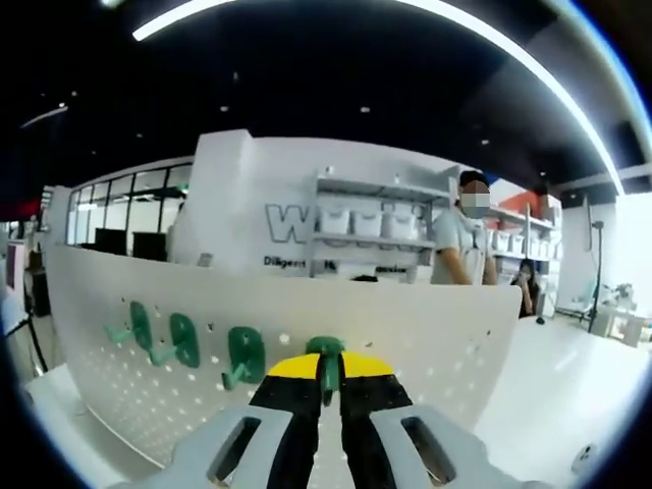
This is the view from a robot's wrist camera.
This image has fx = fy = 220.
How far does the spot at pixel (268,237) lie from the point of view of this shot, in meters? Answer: The estimated depth of the spot at pixel (268,237) from the camera is 2.597 meters.
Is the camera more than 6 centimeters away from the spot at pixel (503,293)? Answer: yes
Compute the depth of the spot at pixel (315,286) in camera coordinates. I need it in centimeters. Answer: The distance between the lens and the spot at pixel (315,286) is 12.4 centimeters.
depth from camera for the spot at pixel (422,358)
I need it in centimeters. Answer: The camera sees the spot at pixel (422,358) at a depth of 12.7 centimeters.
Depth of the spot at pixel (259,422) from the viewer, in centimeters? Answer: The spot at pixel (259,422) is at a depth of 4.9 centimeters.
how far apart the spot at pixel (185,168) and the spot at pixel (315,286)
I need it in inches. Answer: Measured in 3D, the distance from the spot at pixel (185,168) to the spot at pixel (315,286) is 160.6 inches.
